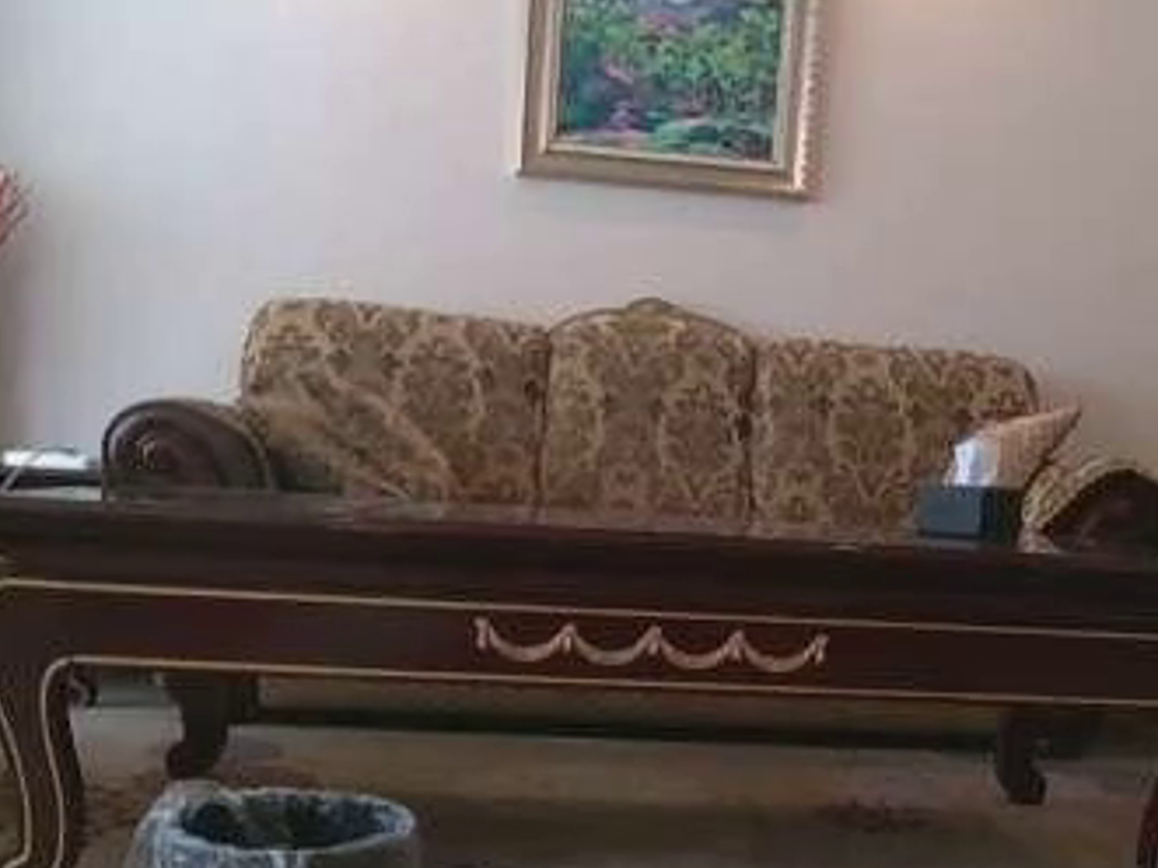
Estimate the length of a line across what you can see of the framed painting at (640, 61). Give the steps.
Physical span: about 77.5 cm
Opposite edges: (530, 52), (816, 76)
Span in pixels = sqrt((816 - 530)^2 + (76 - 52)^2) = 287 px
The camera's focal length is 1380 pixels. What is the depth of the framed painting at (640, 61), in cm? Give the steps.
Depth = focal length * physical span / span in pixels = 1380 * 77.5 / 287 = 372.6 cm
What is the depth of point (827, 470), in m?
3.506
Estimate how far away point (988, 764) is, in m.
2.924
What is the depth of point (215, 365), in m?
3.642
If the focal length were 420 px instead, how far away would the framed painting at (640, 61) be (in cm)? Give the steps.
Depth = focal length * physical span / span in pixels = 420 * 77.5 / 287 = 113.4 cm
